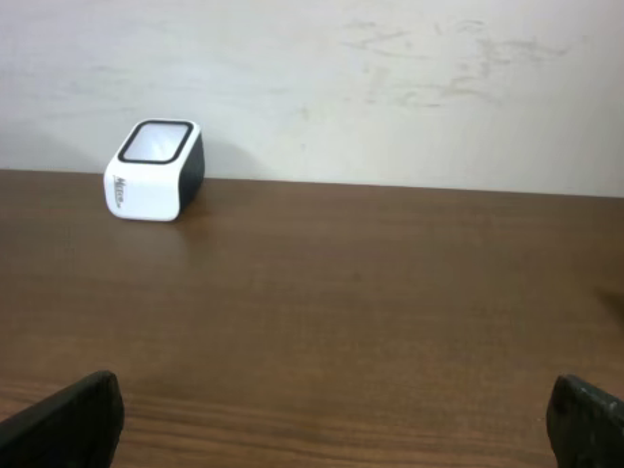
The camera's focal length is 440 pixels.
Is it pixel (101, 140) or pixel (597, 44) that's farther from the camera? Tell me briefly.
Answer:
Pixel (101, 140) sits farther back.
Please determine whether pixel (385, 343) is closer to the camera than pixel (585, 164).
Answer:
yes
Give an estimate of the distance between pixel (219, 106) and pixel (597, 44). In cm, please. Tell me briefly.
Answer:
roughly 48 cm
How far does the camera sit from pixel (175, 388), in cm? Tell me briefly.
Answer:
Roughly 31 cm.
Please estimate how far pixel (175, 388) lies from pixel (385, 343). In cm, please. Tell me briefly.
Answer:
Close to 16 cm.
Camera distance of pixel (219, 106), in cm? Tell me briefly.
Answer:
It's roughly 60 cm from the lens.
